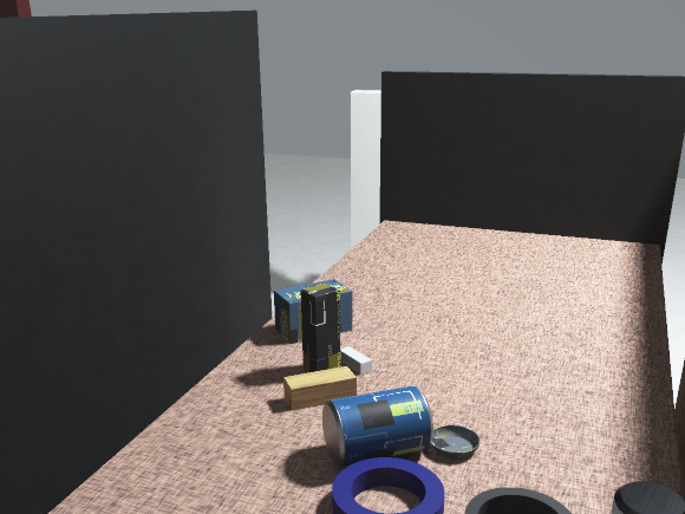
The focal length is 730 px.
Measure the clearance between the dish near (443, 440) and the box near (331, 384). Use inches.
5.2 inches.
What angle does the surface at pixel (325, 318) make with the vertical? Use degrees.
0°.
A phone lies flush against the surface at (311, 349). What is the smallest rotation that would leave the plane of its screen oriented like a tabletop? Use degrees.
90°.
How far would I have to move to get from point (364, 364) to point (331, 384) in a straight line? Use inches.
3.7 inches.
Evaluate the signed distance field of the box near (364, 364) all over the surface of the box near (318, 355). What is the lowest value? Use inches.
0.6 inches.
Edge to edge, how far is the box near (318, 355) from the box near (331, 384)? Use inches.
1.4 inches.
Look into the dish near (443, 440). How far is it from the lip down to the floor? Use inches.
0.4 inches.
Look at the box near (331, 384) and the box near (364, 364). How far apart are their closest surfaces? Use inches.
1.5 inches.
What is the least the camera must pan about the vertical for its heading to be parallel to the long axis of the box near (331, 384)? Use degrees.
69°.
